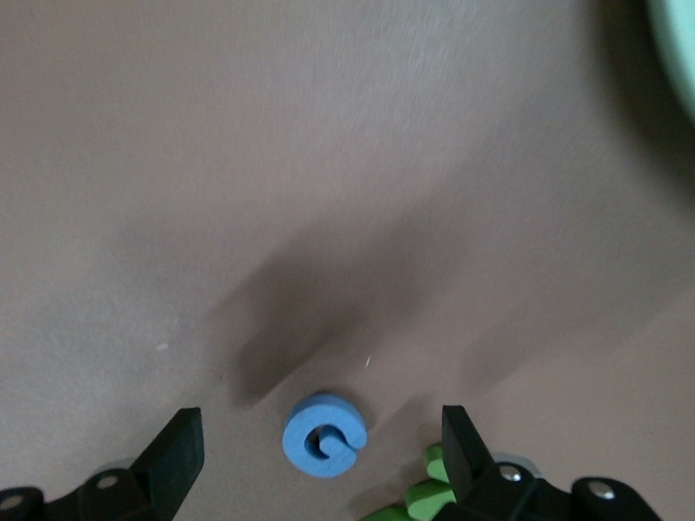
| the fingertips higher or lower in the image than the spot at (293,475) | higher |
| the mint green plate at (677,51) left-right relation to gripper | right |
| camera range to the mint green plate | 12.1 centimeters |
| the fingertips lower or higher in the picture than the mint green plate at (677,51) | lower |
